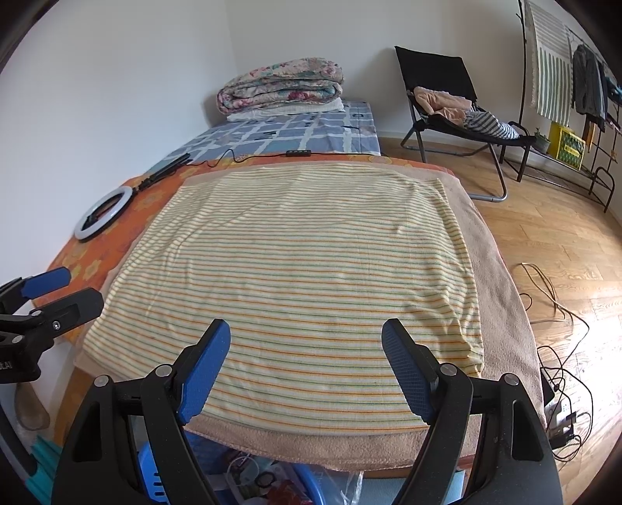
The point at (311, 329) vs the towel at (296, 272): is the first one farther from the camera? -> nope
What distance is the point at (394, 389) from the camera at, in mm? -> ~188 mm
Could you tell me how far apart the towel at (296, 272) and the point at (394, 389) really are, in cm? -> ~17.8 cm
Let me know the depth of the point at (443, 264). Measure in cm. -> ~28.3 cm
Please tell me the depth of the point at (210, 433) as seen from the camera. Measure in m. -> ~0.173 m
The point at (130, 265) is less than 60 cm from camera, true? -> yep
